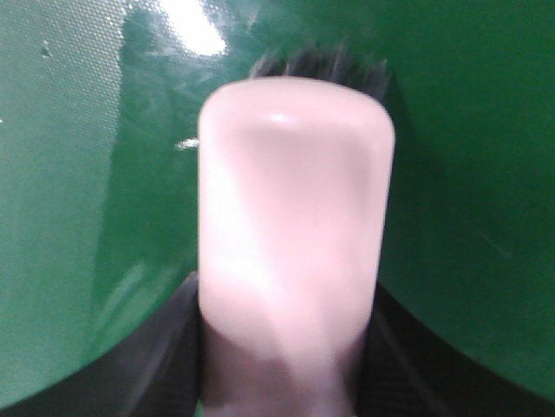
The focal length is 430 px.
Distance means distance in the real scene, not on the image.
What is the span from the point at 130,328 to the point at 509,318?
146 millimetres

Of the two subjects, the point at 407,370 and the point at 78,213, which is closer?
the point at 407,370

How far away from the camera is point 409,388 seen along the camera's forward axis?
0.079 m

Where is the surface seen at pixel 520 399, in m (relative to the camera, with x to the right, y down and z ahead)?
(0.036, 0.030, 0.064)

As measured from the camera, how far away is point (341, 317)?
97 mm

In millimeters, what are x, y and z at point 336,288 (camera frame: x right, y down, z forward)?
(13, 21, 95)

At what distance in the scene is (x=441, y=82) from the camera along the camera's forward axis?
0.133 m

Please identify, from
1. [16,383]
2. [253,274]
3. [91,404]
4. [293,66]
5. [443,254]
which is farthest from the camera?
[16,383]

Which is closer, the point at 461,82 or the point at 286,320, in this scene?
the point at 286,320

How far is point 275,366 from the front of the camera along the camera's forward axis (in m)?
0.098

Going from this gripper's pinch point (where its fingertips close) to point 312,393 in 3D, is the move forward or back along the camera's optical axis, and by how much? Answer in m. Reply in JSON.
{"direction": "back", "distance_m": 0.020}

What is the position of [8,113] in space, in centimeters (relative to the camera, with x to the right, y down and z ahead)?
(-9.4, -2.9, 15.0)

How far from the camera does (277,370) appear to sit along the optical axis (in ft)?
0.323

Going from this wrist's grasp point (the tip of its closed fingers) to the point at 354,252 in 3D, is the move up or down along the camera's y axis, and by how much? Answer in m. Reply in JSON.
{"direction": "up", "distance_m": 0.018}

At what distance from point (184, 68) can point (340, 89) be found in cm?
6.5

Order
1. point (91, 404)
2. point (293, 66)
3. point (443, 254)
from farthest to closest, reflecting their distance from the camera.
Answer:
1. point (443, 254)
2. point (293, 66)
3. point (91, 404)

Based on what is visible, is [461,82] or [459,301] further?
[459,301]

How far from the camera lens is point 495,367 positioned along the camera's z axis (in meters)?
0.167

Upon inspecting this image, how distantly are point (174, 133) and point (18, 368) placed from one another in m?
0.132

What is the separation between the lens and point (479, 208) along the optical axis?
0.478 feet

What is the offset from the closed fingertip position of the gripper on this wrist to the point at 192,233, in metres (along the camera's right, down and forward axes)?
(-0.032, -0.016, 0.039)

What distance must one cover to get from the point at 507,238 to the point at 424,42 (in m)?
0.072

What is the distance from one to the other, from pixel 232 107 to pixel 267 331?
50 millimetres

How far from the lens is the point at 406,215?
14.9 cm

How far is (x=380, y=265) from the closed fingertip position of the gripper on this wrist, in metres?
0.051

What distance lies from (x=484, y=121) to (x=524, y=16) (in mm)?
31

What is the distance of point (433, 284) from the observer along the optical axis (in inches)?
6.19
